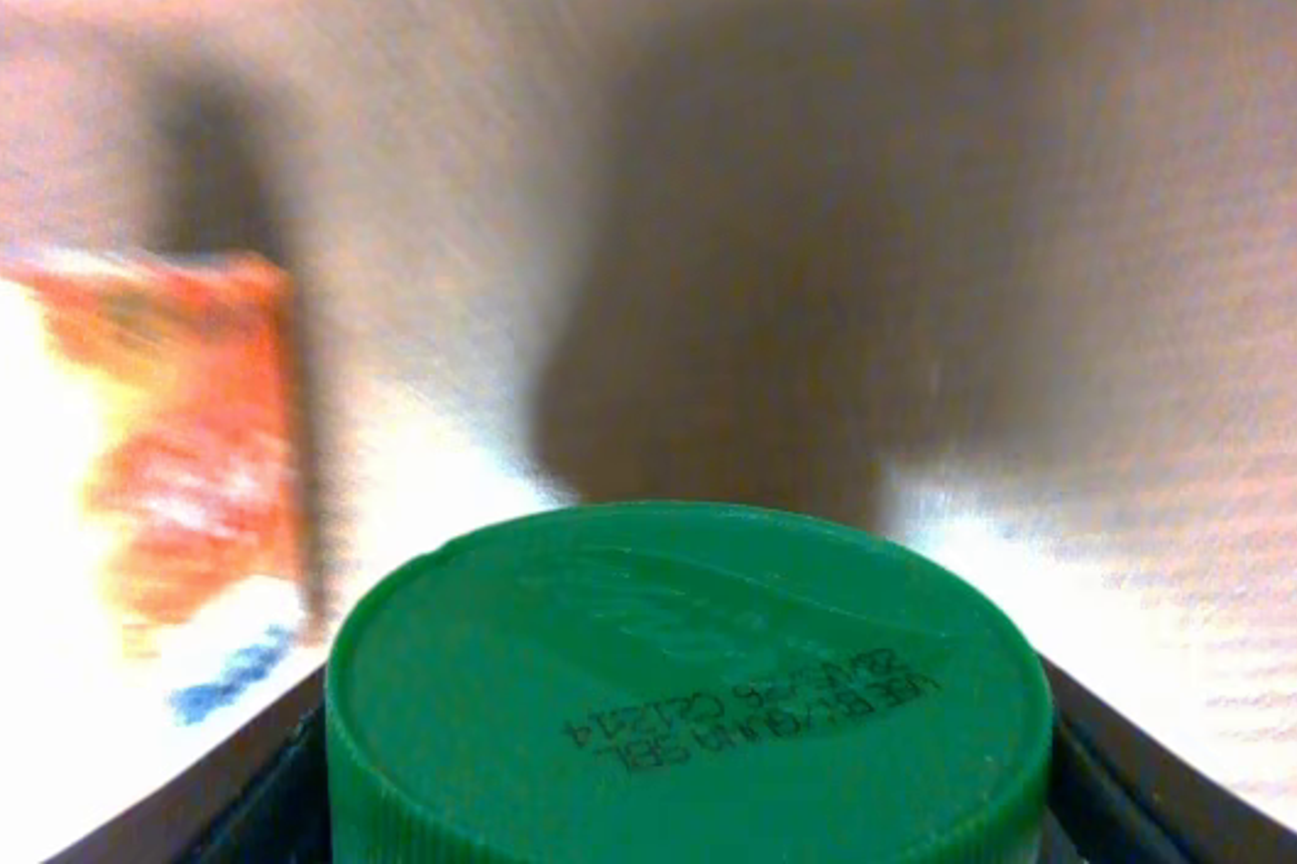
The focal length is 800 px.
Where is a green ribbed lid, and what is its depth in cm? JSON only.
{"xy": [652, 681], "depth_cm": 7.0}
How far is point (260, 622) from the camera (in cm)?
12.6
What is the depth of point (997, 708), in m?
0.072
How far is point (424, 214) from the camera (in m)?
0.128
